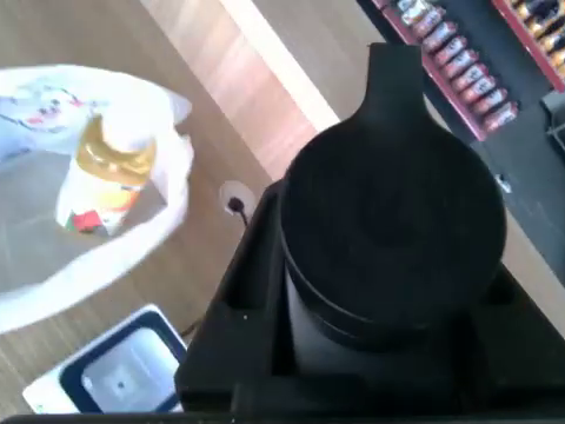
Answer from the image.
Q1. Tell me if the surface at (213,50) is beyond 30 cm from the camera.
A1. yep

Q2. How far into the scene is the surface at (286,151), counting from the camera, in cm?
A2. 52.7 cm

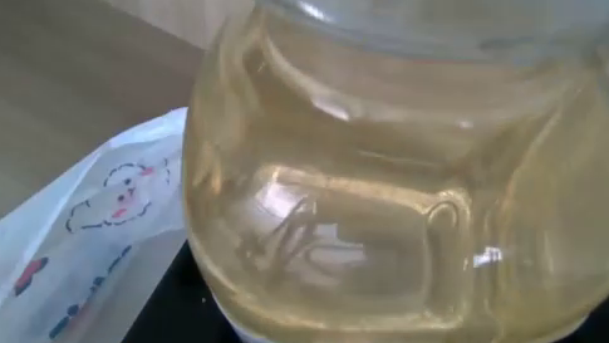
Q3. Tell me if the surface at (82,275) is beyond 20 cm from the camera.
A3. yep

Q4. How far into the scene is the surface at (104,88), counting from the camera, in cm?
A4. 47.8 cm

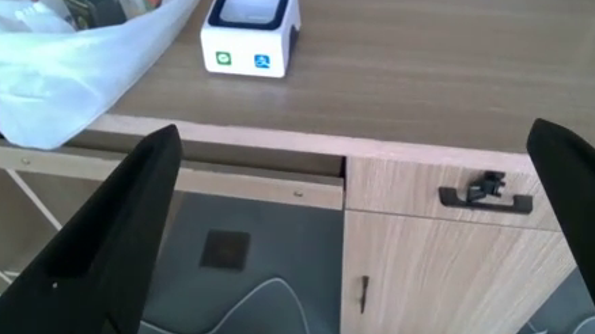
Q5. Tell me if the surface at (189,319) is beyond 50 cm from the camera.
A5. yep

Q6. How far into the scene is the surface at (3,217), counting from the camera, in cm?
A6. 99.4 cm

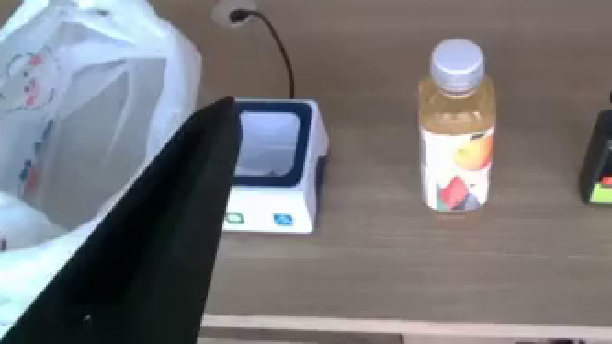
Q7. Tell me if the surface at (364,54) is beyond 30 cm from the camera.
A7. yep

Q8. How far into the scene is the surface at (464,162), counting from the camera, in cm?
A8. 46.9 cm

